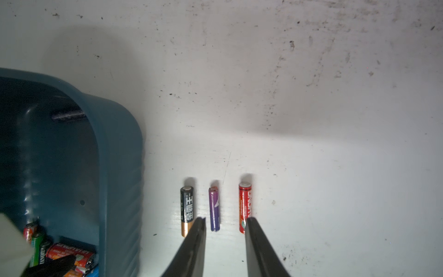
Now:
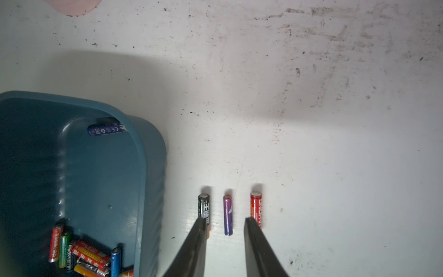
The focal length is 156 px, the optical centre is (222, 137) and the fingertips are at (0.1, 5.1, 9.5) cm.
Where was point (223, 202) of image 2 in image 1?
[209, 195]
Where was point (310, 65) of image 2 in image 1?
[306, 38]
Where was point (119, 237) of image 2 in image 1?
[94, 236]
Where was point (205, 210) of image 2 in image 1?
[188, 204]
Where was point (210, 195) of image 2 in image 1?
[194, 188]
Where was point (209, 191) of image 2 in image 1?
[193, 183]
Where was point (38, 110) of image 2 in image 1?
out of view
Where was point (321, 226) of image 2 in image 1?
[317, 219]
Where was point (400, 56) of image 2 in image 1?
[408, 26]
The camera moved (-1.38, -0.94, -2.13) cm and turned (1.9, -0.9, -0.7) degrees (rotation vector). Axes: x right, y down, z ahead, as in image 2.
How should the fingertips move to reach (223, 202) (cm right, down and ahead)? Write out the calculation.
In image 1: (209, 195)
Lens distortion: small, but non-square pixels can throw off triangulation
Estimated depth ~ 18.3 cm
Right of the camera ~ 0.2 cm
Down from the camera ~ 7.1 cm
From the fingertips = (right, down, depth) - fingertips = (0.2, 7.1, 18.3) - (0.1, 5.1, 9.5) = (0.1, 2.0, 8.8) cm
Would the fingertips close on that exact spot? no
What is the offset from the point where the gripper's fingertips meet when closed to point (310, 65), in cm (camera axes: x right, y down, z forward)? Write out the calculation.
In image 1: (306, 38)
Lens distortion: small
With the camera's turn undone = (306, 38) rotated by (-1.9, 0.9, 0.7) degrees = (309, 45)
Disparity in y = 45 - 65 = -20 px
Pixels from centre = 45 - 137 = -92 px
Depth = (focal length * move down - pixels from centre * move ahead) / disparity = (156 * (-0.94) - (-92) * (-2.13)) / (-20) = (-146.64 - 195.96) / (-20) = -342.6 / (-20) = 17.1 cm
Right of the camera ~ 9.7 cm
Down from the camera ~ -7.4 cm
From the fingertips = (right, down, depth) - fingertips = (9.7, -7.4, 17.1) - (0.1, 5.1, 9.5) = (9.6, -12.5, 7.6) cm
Would the fingertips close on that exact spot? no
